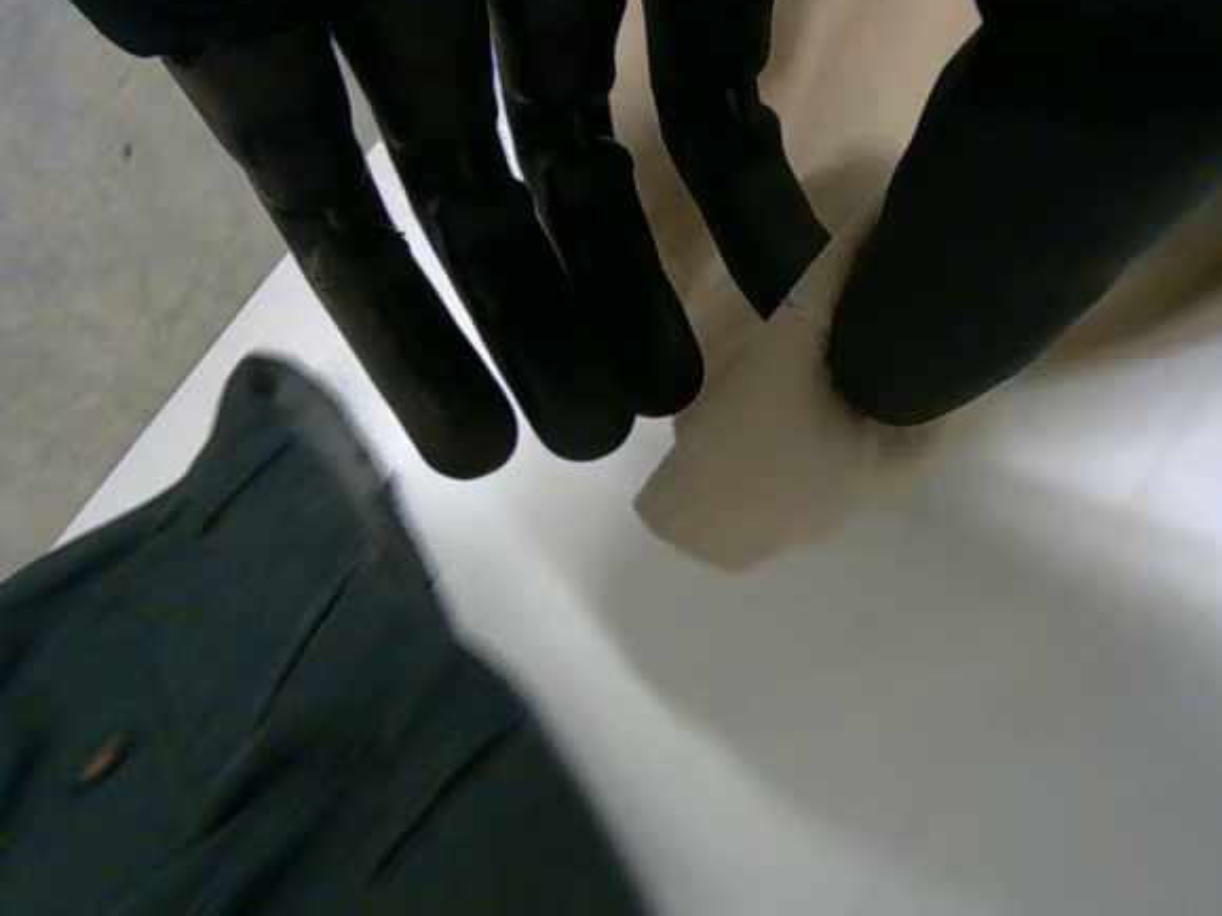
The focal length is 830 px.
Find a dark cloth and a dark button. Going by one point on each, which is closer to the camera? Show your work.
Dark cloth: at (264, 765), depth ≈ 21.3 cm
Dark button: at (110, 754), depth ≈ 26.8 cm
Comparison: 21.3 < 26.8
Closer: dark cloth
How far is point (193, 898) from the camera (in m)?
0.21
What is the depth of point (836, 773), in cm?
15.0
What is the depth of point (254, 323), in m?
0.51
